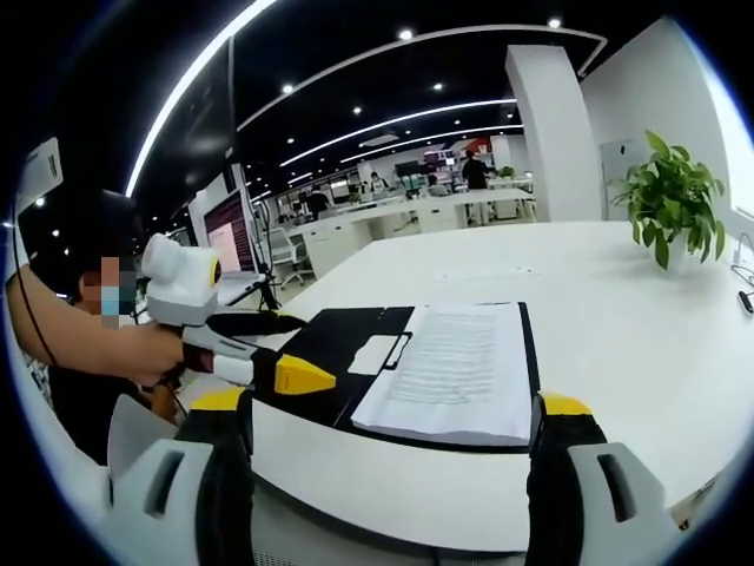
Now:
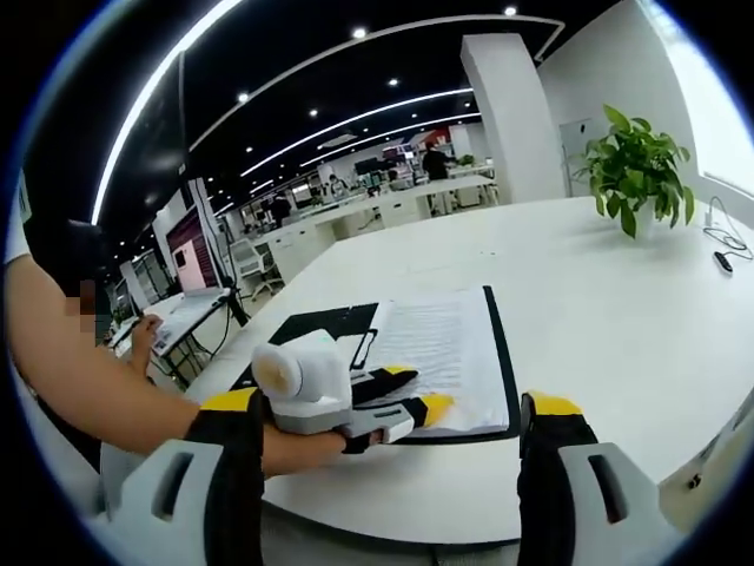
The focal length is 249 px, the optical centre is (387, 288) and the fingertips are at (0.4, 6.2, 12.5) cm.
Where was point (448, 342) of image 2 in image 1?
[481, 352]
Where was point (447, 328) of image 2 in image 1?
[481, 338]
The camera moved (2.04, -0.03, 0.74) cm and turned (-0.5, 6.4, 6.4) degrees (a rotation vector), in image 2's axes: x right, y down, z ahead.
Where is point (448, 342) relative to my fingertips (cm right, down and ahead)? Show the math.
In image 1: (481, 352)
Lens distortion: small
Without the rotation = (481, 352) rotated by (0.5, -6.4, -6.4) degrees = (456, 338)
Parallax in x = 456 − 448 = 8 px, too small to triangulate
Depth by eye ≈ 34.8 cm
Right of the camera ≈ 8.9 cm
Down from the camera ≈ 7.8 cm
From the fingertips = (right, down, depth) − fingertips = (8.9, 7.8, 34.8) − (0.4, 6.2, 12.5) = (8.5, 1.6, 22.3) cm
Between the fingers? no
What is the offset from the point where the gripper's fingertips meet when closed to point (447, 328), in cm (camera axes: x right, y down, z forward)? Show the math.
In image 1: (481, 338)
Lens distortion: small
Without the rotation = (481, 338) rotated by (0.5, -6.4, -6.4) degrees = (455, 325)
Parallax in x = 455 − 447 = 8 px, too small to triangulate
Depth by eye ≈ 37.8 cm
Right of the camera ≈ 9.4 cm
Down from the camera ≈ 6.2 cm
From the fingertips = (right, down, depth) − fingertips = (9.4, 6.2, 37.8) − (0.4, 6.2, 12.5) = (9.0, 0.0, 25.3) cm
Between the fingers? no
